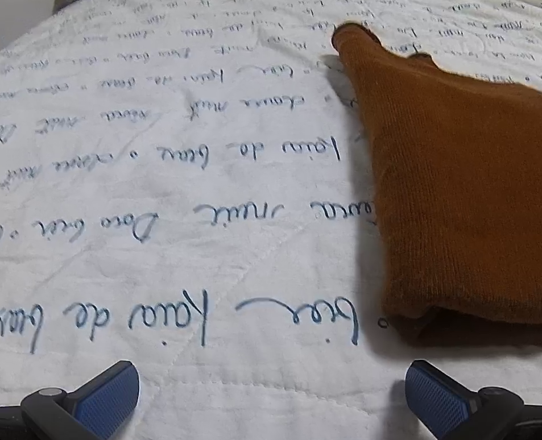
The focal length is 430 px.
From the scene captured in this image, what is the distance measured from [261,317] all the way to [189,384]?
0.042 metres

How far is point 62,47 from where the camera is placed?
1.507 ft

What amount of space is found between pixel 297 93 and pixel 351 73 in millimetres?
53

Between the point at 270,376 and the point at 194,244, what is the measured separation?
3.27 inches

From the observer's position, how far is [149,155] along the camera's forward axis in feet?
0.916

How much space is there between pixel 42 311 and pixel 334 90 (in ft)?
0.892

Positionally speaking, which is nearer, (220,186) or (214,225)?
(214,225)

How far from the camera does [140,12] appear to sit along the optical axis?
0.548 m

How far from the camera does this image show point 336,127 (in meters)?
0.294

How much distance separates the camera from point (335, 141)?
0.281 metres

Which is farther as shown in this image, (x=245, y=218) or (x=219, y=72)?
(x=219, y=72)

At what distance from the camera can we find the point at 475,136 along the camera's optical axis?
0.216m

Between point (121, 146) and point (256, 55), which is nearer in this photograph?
point (121, 146)

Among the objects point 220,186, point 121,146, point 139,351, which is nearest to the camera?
point 139,351

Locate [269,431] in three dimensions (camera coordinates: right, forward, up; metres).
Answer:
(0.000, 0.139, -0.076)

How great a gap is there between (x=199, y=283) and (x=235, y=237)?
3.3 cm

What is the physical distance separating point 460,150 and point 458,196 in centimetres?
3.9

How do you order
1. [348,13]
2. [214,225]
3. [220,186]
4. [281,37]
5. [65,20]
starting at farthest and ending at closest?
[65,20] > [348,13] > [281,37] > [220,186] > [214,225]

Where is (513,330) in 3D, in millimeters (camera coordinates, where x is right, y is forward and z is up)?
(106, 160, -46)

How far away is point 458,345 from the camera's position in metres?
0.159

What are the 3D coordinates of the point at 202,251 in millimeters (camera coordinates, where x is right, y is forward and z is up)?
(-33, 207, -15)

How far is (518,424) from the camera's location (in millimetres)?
77

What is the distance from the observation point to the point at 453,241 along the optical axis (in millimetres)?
163
